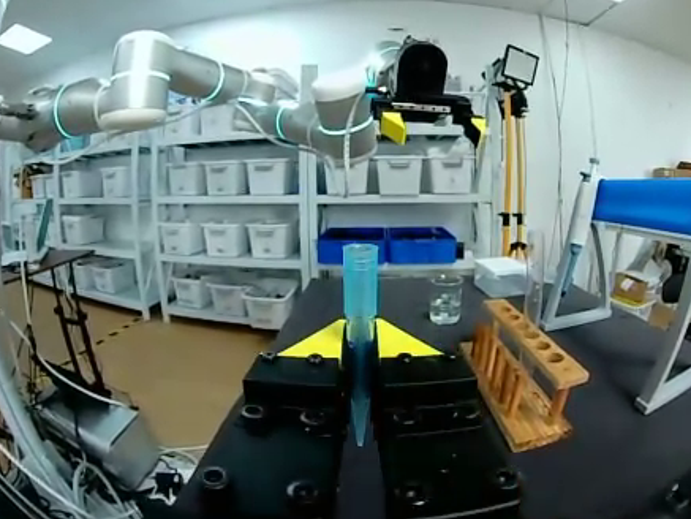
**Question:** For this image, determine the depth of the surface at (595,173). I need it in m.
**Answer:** 0.4

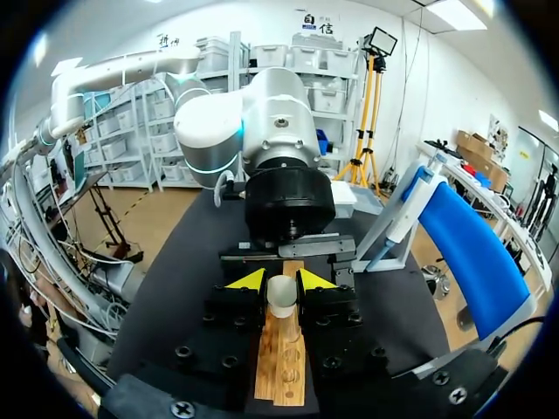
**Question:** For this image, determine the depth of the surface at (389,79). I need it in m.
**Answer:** 1.6

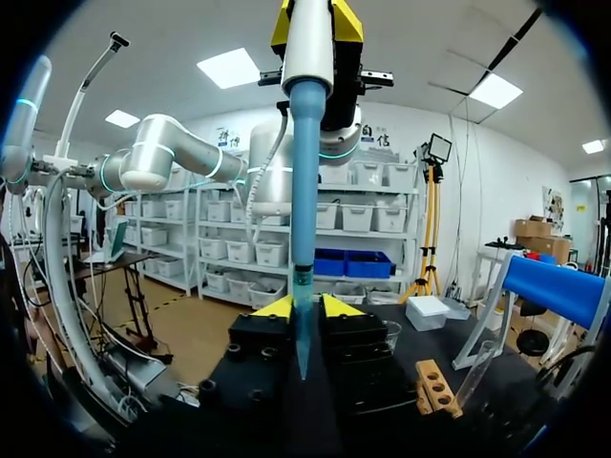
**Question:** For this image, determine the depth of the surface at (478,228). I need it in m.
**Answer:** 2.1

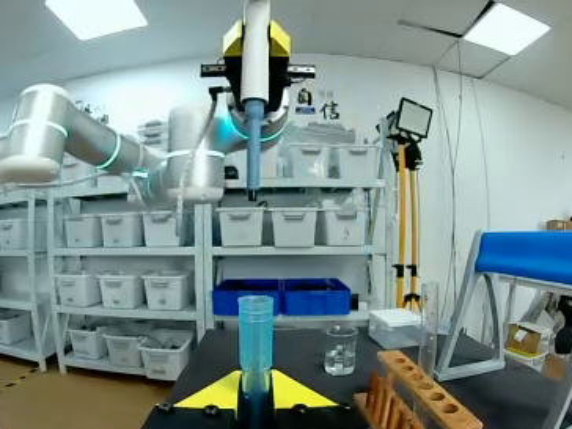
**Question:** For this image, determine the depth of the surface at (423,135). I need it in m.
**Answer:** 2.0

